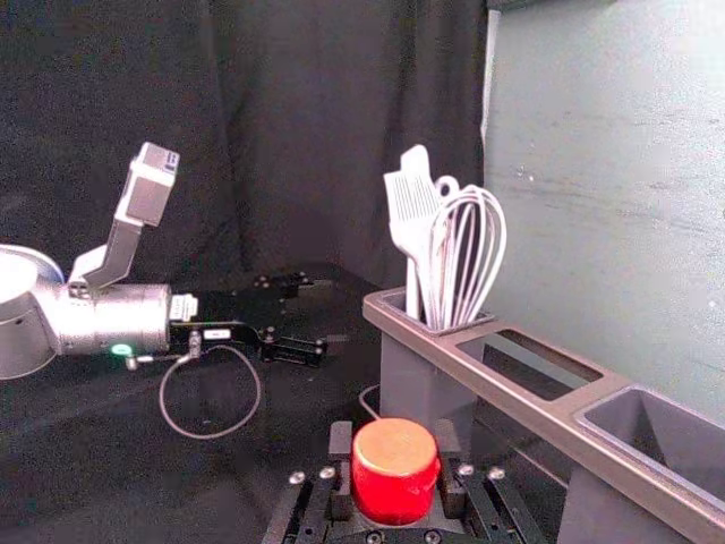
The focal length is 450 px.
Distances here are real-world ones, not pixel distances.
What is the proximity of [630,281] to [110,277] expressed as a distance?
28.34 inches

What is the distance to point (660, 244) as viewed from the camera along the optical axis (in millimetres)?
655

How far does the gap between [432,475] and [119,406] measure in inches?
15.25

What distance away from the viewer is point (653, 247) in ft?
2.182

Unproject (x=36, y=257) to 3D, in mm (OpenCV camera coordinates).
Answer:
(-251, -12, 342)

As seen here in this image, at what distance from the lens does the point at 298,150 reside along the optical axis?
0.743 metres

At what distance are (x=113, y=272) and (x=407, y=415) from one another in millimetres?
221

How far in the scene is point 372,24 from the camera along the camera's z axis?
0.713m

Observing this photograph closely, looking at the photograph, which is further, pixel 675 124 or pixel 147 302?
pixel 675 124

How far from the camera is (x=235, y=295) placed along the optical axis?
0.391 m

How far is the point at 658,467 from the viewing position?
15.7 cm

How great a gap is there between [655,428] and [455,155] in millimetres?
714

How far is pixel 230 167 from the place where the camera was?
713mm

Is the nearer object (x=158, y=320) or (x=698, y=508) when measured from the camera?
(x=698, y=508)

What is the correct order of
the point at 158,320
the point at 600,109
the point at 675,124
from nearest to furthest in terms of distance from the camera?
the point at 158,320 → the point at 675,124 → the point at 600,109

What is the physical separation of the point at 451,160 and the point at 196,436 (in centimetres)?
66.7

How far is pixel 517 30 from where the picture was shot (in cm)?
77.3

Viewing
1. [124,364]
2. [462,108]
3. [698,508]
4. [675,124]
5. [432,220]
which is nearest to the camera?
[698,508]

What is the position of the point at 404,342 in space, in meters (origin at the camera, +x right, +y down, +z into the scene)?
(0.025, 0.041, 0.263)

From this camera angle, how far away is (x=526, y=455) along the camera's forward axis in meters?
0.366

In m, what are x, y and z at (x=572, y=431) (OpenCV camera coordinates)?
(0.084, 0.063, 0.177)

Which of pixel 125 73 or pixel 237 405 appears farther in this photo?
pixel 125 73

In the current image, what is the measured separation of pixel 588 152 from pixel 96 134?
2.460ft
